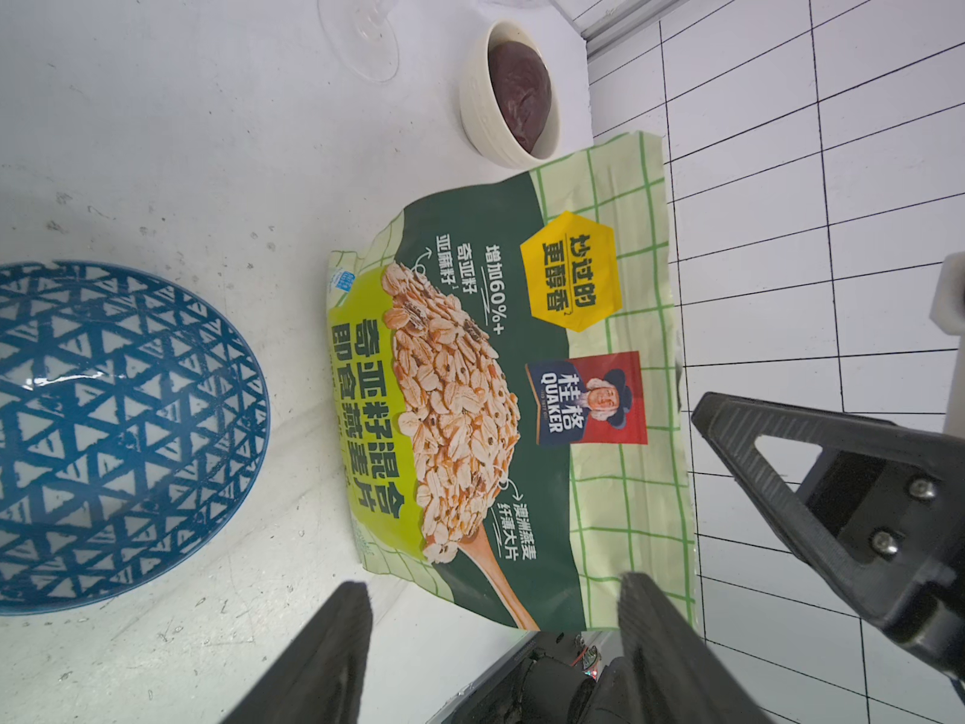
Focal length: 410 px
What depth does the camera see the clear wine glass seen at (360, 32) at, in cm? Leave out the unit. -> 31
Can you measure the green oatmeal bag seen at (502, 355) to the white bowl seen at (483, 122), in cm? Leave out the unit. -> 24
